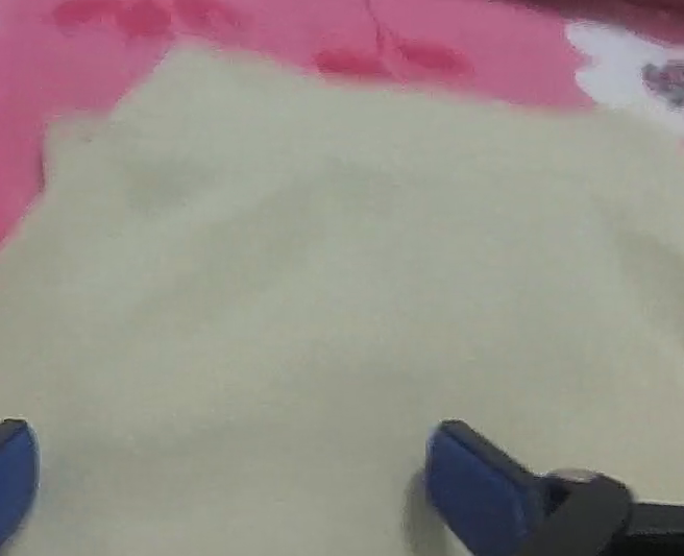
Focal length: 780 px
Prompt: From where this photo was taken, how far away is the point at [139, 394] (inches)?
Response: About 6.4 in

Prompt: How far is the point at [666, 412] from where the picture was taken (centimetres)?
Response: About 19.9 cm

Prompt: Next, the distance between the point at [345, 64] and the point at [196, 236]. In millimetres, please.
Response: About 251 mm

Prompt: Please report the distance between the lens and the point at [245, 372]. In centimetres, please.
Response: About 17.3 cm

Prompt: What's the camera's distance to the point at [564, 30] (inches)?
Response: About 22.0 in

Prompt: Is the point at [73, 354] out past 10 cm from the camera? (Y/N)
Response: Y

